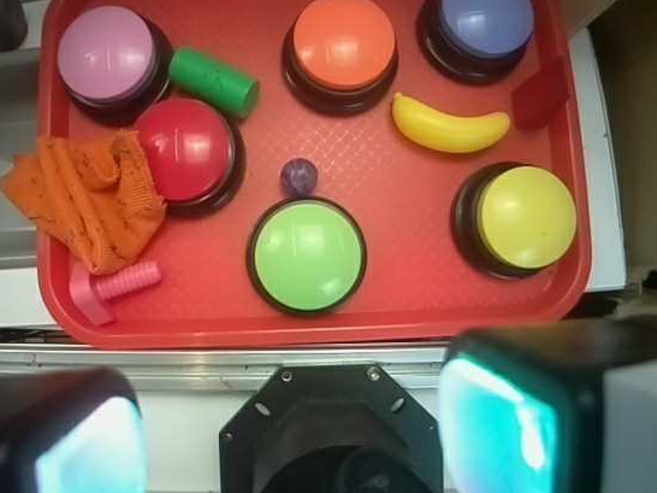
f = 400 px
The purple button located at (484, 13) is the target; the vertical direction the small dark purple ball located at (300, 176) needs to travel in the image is up.
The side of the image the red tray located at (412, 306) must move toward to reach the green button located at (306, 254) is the left.
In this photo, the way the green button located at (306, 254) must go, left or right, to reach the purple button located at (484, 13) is right.
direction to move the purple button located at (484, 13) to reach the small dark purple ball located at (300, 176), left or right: left
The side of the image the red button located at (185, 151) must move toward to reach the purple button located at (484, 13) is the right.
